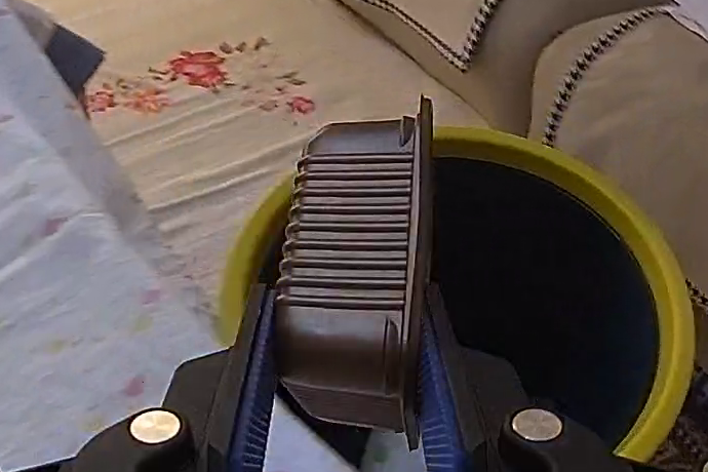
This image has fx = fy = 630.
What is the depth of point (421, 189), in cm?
12.4
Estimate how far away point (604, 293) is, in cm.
34.2
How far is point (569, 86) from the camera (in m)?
0.86
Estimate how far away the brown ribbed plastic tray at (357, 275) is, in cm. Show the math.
Real size ~ 2.8 cm
Edges: (282, 260), (429, 271)
Apparent size = sqrt((429 - 282)**2 + (271 - 260)**2) = 147 px
Distance from the camera = focal length * real size / apparent size = 630 * 2.8 / 147 = 12.0 cm
